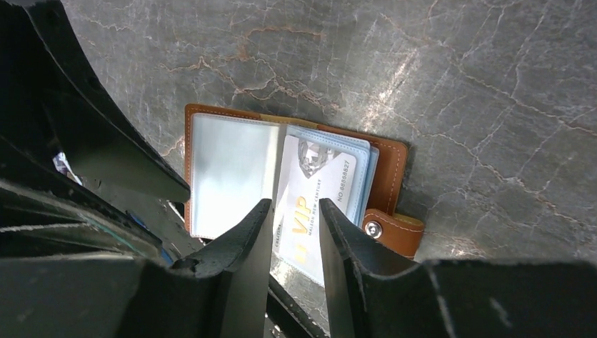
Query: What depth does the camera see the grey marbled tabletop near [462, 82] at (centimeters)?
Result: Roughly 14.9 centimeters.
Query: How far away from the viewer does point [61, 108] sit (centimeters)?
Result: Roughly 15.8 centimeters.
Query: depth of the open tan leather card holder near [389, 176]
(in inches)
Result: 6.6 inches, roughly.
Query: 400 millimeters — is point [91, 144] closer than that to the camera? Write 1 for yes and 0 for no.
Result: 1
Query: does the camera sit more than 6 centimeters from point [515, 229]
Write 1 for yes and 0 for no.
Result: 1
